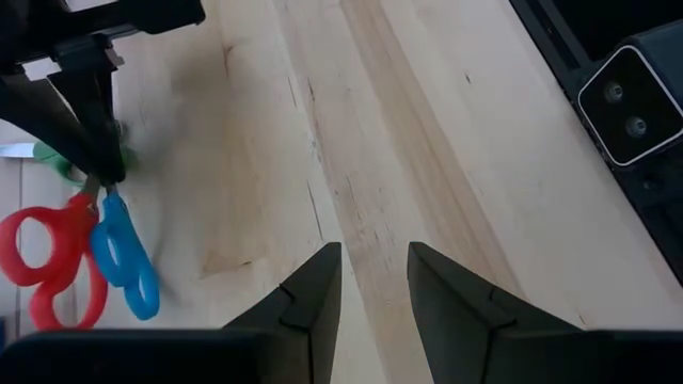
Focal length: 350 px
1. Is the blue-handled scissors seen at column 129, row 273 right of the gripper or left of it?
left
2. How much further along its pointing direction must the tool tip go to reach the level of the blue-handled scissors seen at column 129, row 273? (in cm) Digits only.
5.9
